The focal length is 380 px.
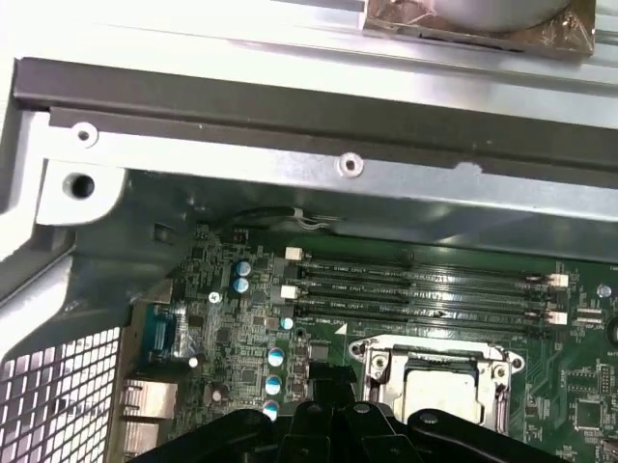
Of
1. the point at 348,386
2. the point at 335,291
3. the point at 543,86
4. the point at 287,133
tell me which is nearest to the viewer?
the point at 287,133

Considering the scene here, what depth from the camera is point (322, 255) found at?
222 mm

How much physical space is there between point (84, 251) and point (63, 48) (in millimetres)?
216

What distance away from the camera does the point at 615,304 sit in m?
0.23

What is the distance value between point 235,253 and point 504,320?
0.16 meters

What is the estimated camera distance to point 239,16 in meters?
0.24

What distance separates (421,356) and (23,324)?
0.19 meters

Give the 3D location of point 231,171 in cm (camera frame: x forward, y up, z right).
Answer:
(7.1, 1.2, -1.4)

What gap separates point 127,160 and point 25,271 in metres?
0.03

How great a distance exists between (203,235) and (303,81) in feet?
0.39

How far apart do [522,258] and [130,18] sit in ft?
0.94

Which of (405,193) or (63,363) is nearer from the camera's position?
(405,193)

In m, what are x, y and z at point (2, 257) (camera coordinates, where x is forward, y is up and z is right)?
(0.068, -0.004, -0.055)

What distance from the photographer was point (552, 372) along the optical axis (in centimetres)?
22.3

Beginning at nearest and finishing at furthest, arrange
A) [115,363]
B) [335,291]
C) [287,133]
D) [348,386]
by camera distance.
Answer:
[287,133], [348,386], [115,363], [335,291]

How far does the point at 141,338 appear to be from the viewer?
0.20 metres

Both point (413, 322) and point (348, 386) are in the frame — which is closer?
point (348, 386)

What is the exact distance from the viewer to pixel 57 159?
0.231ft

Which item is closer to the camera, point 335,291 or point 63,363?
point 63,363

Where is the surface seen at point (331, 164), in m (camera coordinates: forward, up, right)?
(0.073, 0.014, 0.004)

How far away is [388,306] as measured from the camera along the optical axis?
0.22m

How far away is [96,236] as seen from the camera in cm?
9.2

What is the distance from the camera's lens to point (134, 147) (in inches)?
2.78
